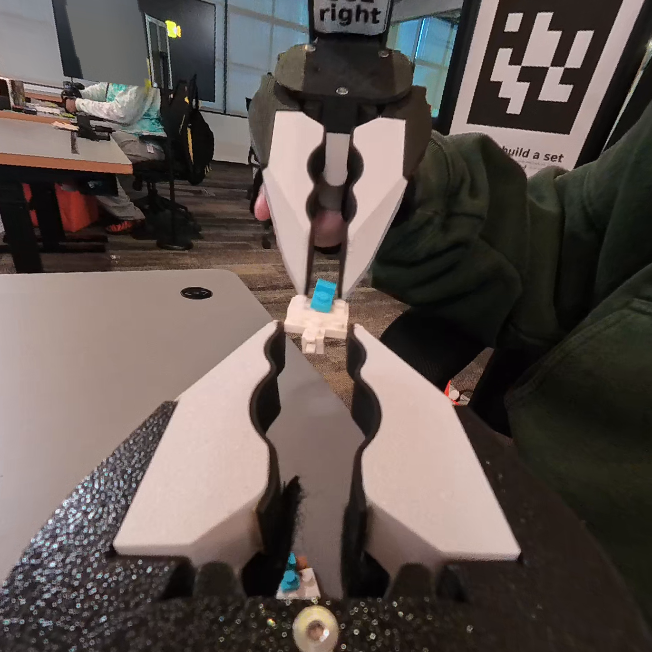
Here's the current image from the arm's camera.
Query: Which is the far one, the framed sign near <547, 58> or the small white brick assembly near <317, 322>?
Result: the framed sign
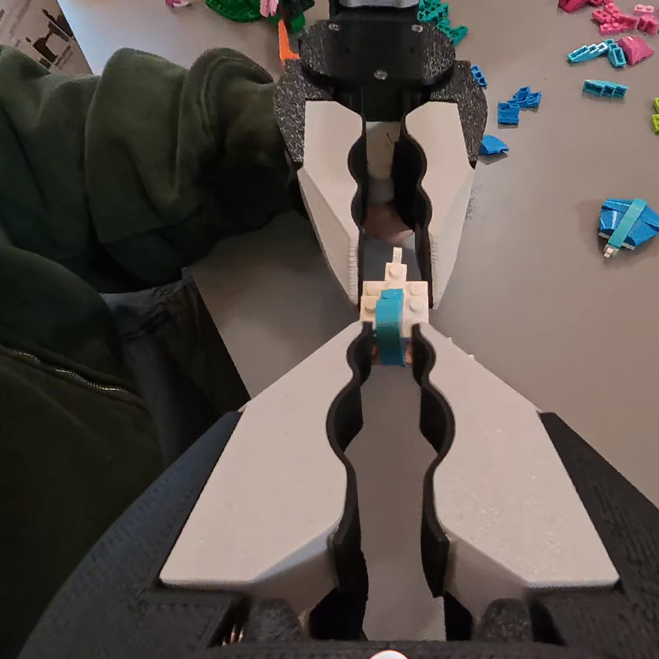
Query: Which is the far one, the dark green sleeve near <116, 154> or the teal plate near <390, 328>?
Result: the dark green sleeve
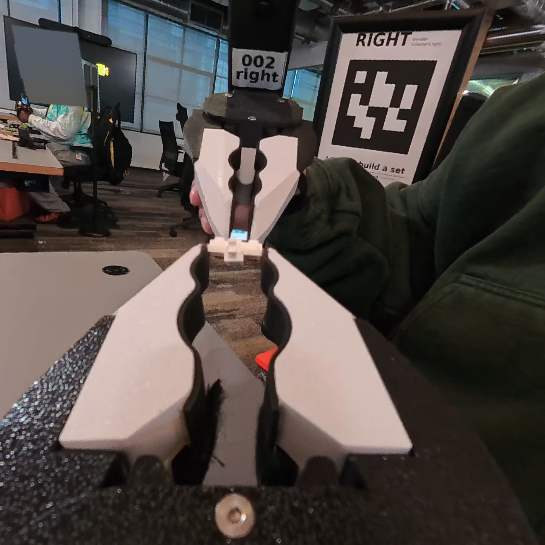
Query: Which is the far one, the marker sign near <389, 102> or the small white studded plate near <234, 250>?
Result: the marker sign
